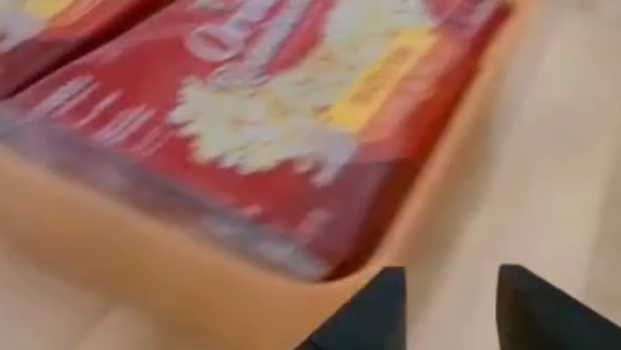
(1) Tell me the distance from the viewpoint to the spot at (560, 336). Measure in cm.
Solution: That's 7.1 centimetres.
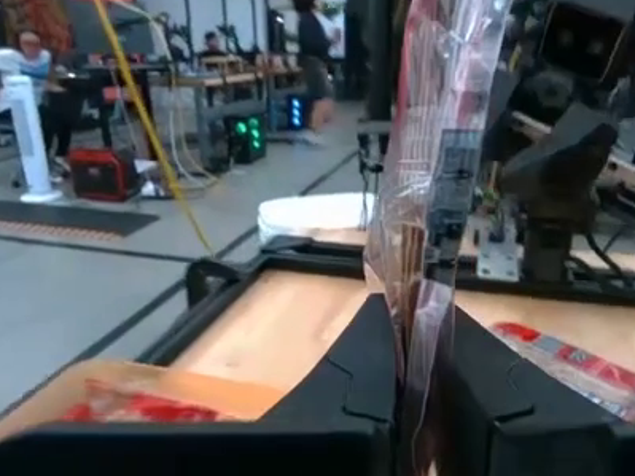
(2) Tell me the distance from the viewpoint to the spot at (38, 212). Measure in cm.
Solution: That's 374.5 centimetres.
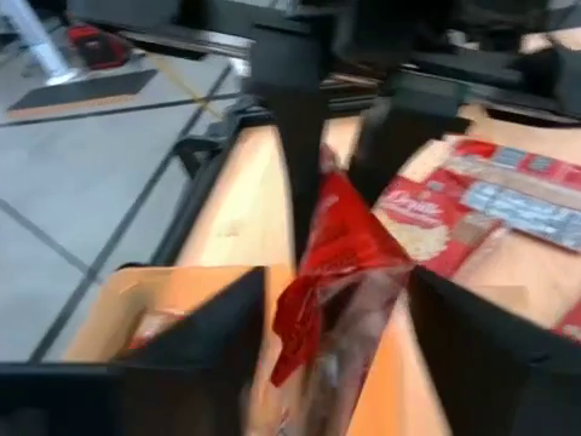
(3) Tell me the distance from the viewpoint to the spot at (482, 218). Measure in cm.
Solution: That's 35.5 centimetres.
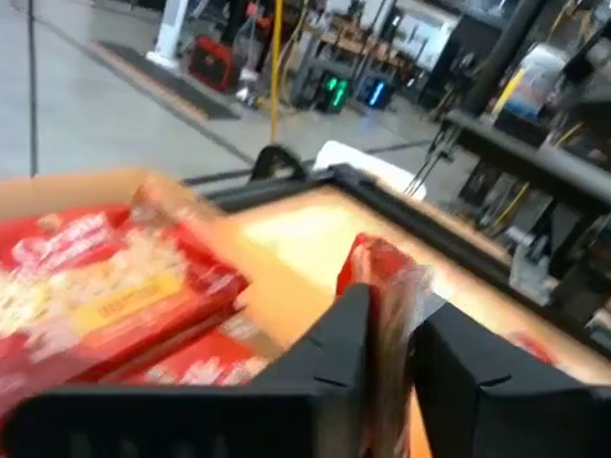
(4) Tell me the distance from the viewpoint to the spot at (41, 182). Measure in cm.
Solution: That's 23.6 centimetres.
